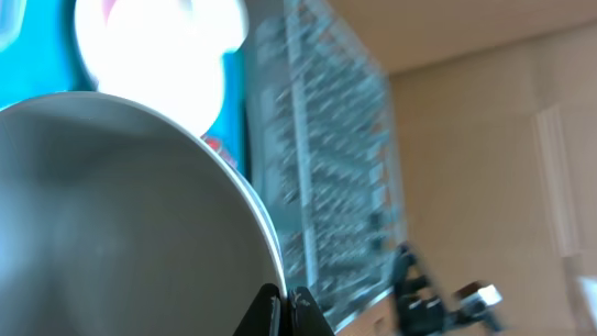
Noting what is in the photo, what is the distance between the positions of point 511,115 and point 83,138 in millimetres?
1095

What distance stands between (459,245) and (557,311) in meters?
0.266

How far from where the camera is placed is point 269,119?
1.540 ft

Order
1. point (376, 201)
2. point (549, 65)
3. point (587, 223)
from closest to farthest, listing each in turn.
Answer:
1. point (376, 201)
2. point (587, 223)
3. point (549, 65)

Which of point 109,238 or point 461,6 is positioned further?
point 461,6

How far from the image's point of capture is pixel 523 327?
0.931 metres

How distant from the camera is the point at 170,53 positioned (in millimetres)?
373

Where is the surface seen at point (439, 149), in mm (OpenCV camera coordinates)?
(411, -53, 1062)

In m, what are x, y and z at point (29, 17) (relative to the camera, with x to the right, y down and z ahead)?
(-0.209, -0.117, 0.269)

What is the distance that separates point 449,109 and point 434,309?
759 millimetres

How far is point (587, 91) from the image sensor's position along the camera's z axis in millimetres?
920

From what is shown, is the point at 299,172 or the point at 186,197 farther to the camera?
the point at 299,172

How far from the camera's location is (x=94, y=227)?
137mm

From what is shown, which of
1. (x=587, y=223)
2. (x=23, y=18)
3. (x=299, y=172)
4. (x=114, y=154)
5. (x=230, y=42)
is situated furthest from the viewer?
(x=587, y=223)

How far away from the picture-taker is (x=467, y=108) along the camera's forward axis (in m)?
1.043

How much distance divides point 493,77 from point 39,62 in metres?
1.072

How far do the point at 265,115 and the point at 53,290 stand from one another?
36.3 cm

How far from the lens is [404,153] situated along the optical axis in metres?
1.103

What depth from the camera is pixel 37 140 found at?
116 mm

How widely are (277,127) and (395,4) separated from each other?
509mm

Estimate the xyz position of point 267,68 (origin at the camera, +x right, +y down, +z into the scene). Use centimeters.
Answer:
(-4.2, -13.3, 48.1)

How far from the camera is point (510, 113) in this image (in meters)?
0.991

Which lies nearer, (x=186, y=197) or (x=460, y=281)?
(x=186, y=197)
